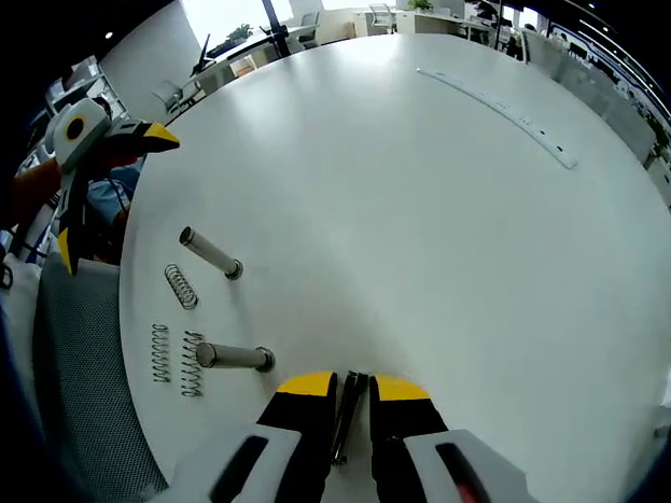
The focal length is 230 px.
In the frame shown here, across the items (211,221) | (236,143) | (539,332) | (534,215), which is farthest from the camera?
(236,143)

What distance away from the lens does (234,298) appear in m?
0.162

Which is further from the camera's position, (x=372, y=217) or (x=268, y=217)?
(x=268, y=217)

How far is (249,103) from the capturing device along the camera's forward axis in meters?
0.334

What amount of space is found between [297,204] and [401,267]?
10.1cm

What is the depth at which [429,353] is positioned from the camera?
0.120m

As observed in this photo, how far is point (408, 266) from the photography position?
147mm

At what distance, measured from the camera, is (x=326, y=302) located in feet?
0.483

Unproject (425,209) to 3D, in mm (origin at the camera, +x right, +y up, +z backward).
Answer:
(69, 33, -164)

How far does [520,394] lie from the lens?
0.090 meters

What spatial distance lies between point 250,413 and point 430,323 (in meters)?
0.136

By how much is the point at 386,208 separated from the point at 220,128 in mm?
324

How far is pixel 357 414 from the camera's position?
0.357 ft

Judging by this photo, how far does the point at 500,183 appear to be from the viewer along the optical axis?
0.536ft

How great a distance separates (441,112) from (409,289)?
0.230m

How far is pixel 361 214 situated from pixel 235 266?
104 mm

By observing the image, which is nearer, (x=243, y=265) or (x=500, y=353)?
(x=500, y=353)

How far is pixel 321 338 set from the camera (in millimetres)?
137

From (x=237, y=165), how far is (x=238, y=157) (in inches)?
0.64

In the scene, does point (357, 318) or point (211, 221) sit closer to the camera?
point (357, 318)

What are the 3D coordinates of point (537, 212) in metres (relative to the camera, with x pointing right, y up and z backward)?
(0.180, 0.039, -0.143)

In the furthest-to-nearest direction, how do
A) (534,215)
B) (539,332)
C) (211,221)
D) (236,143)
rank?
1. (236,143)
2. (211,221)
3. (534,215)
4. (539,332)

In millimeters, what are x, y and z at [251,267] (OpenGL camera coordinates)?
(-66, -12, -170)
